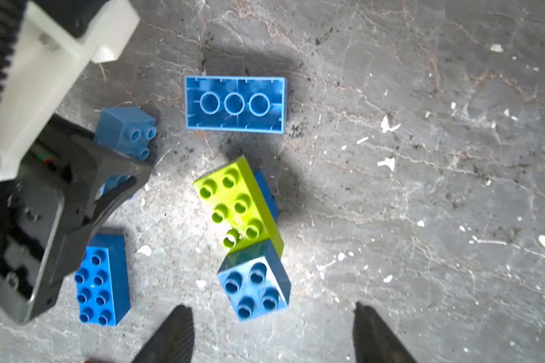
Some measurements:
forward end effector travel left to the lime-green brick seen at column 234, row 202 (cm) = 9
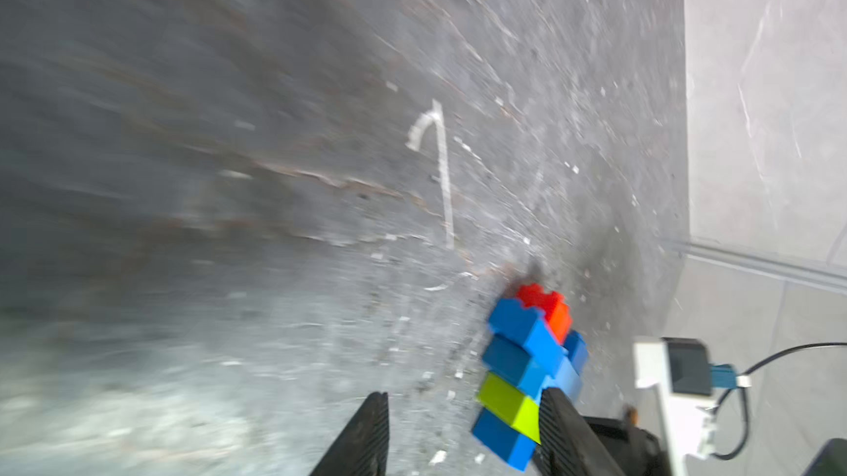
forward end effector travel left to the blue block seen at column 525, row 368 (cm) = 8
